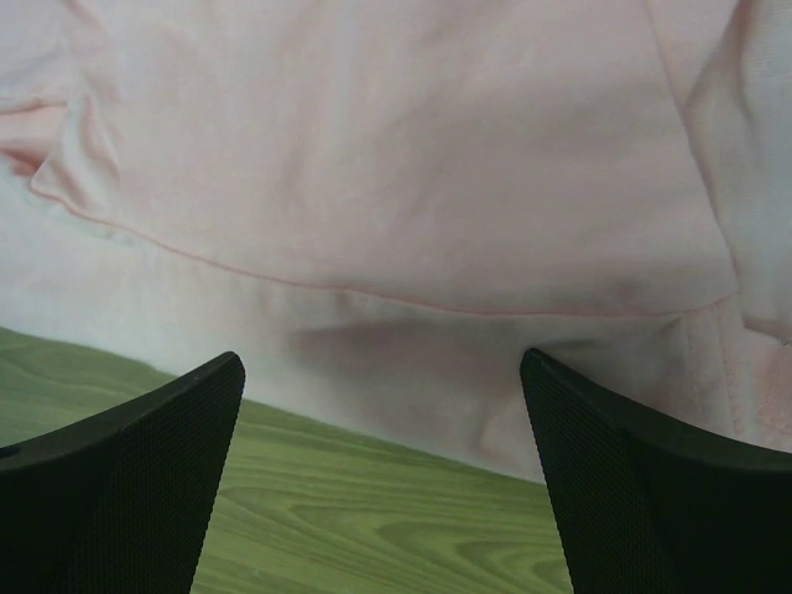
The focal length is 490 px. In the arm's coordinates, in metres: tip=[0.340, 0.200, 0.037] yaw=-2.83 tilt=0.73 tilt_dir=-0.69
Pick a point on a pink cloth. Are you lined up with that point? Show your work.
Pink cloth: pixel (378, 198)
Where the gripper would land if it went straight down: (391, 354)
Gap right in the image ≈ -0.005 m
Gap up in the image ≈ 0.049 m
Image right, in the arm's axes = (cos(yaw), sin(yaw)) = (cos(-2.83), sin(-2.83)) = (-0.952, -0.307)
Image up, in the arm's axes = (-sin(yaw), cos(yaw)) = (0.307, -0.952)
Move = gap right * image right + gap up * image up = -0.005 * (-0.952, -0.307) + 0.049 * (0.307, -0.952) = (0.020, -0.045) m
Goal = tip + move = (0.340, 0.200) + (0.020, -0.045) = (0.360, 0.155) m
Distance to move = sqrt(0.020^2 + (-0.045)^2) = 0.049 m
Lined up (within 0.02 m)? 0.049 >= 0.02, so no
